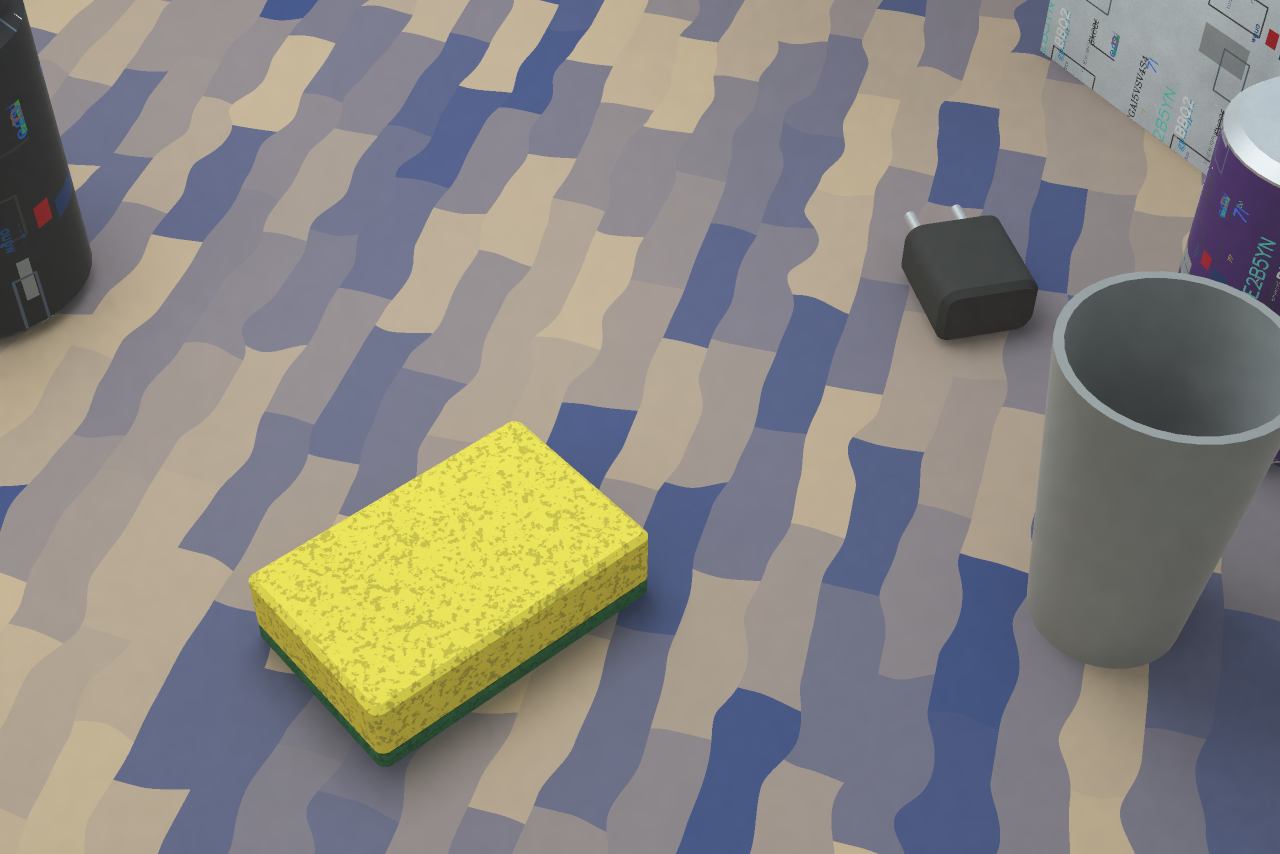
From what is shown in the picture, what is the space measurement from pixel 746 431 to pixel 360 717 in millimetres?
182

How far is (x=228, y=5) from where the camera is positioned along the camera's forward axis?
0.82 metres

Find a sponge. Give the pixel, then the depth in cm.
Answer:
[449,589], 54.8 cm

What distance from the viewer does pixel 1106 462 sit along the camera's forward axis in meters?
0.50

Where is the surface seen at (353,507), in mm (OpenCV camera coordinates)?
(-97, 27, 610)

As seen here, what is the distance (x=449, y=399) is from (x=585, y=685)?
136mm

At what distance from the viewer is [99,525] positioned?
60.4 centimetres

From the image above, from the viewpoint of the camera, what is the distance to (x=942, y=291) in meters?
0.66

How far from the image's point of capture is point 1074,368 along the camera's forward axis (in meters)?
0.54

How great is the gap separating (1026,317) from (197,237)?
322mm

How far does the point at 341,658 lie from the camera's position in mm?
530

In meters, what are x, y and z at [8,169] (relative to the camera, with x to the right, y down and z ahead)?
(-0.217, -0.088, 0.620)

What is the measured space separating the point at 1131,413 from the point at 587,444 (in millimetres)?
186

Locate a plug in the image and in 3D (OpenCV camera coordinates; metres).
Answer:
[967, 275], at (0.120, -0.055, 0.659)

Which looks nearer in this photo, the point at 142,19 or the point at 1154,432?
the point at 1154,432

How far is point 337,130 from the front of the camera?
2.489 feet

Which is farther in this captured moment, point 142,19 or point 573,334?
point 142,19

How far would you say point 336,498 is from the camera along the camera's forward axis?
613mm

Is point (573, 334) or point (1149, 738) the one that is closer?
point (1149, 738)
